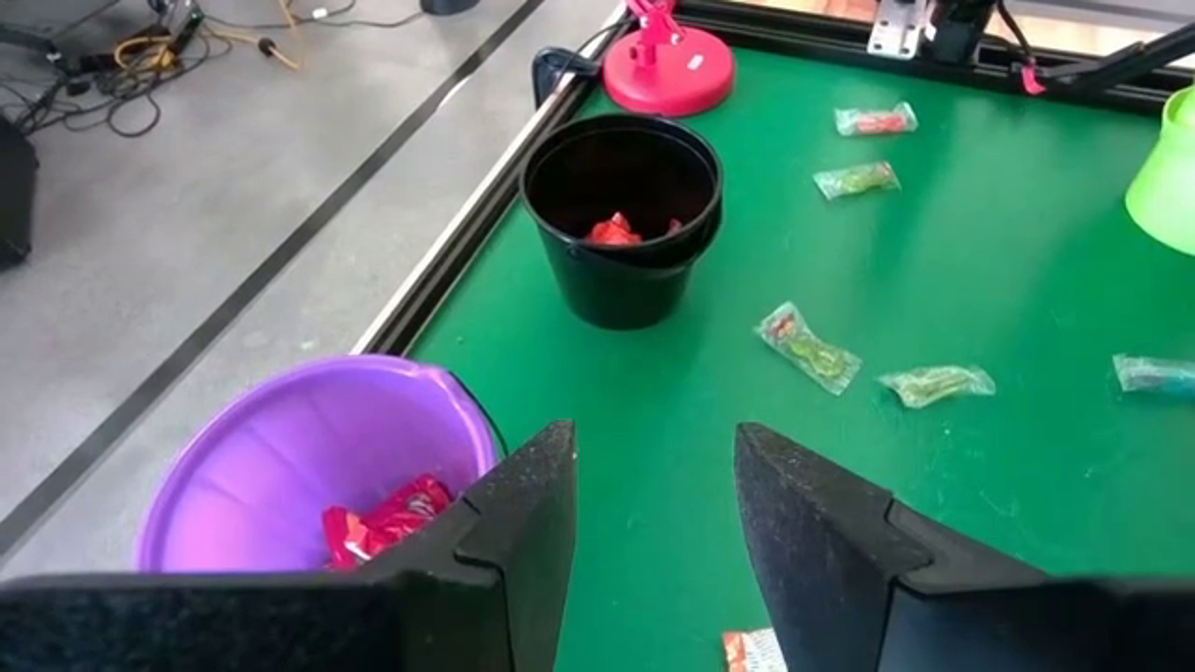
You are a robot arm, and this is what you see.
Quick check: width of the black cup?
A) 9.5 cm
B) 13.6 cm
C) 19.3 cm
B

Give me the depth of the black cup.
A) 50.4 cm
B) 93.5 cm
A

